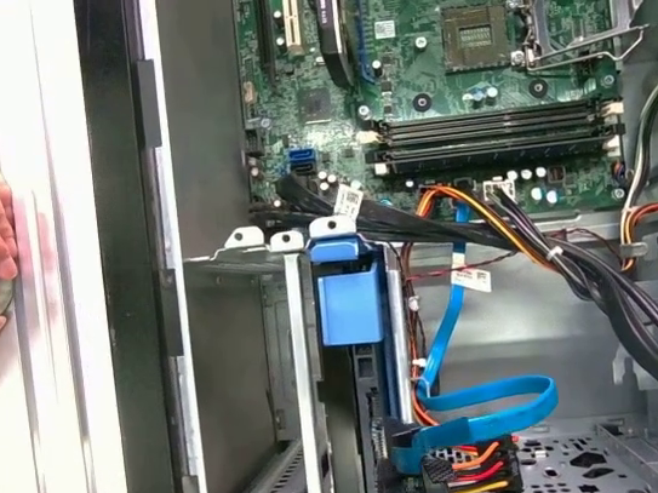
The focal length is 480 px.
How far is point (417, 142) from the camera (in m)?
0.305
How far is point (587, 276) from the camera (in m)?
0.254
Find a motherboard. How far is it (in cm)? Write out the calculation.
Pixel: (388, 97)
Edge pixels: (242, 106), (619, 106)
Size in pixels = 619 - 242 = 377 px
Physical size ≈ 24.1 cm
Depth = focal length × physical size / size in pixels = 480 × 24.1 / 377 = 30.7 cm
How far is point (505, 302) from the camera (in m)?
0.333
